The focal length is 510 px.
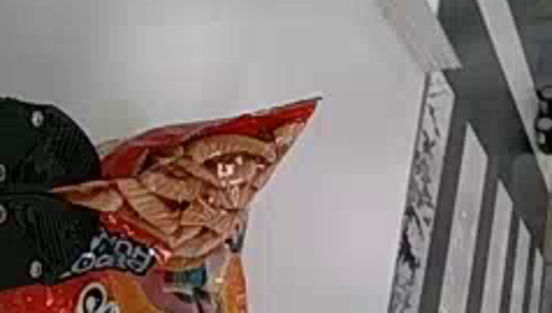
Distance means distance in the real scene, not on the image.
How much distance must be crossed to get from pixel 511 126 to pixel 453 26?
1.693 meters

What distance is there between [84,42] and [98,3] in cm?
2.6

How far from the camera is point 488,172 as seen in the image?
387.8cm

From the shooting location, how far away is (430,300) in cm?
286.8

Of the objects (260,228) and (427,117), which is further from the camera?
(427,117)

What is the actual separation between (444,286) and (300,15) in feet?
9.647

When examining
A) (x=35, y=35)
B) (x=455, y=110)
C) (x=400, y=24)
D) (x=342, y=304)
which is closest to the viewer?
(x=35, y=35)

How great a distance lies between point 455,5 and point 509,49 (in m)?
1.431

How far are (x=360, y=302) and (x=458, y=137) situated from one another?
294.9cm

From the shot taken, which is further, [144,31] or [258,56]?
[258,56]

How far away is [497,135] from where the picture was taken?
4076 millimetres

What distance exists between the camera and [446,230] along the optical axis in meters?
3.087

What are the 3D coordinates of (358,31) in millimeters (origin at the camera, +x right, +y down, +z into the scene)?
(86, -132, 546)

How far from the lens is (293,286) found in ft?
1.437

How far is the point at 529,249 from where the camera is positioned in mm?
5161

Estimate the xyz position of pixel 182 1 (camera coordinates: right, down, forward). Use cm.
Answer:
(-6.4, -10.4, 34.3)

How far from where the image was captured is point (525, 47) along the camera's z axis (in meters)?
4.917

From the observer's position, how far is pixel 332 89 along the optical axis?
49.9 centimetres

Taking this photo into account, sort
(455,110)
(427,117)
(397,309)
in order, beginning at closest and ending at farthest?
(397,309), (427,117), (455,110)

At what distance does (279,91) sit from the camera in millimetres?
430

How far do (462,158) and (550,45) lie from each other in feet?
11.803

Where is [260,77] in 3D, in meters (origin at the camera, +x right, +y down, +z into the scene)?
(-0.013, -0.063, 0.409)

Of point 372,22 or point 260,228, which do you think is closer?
point 260,228
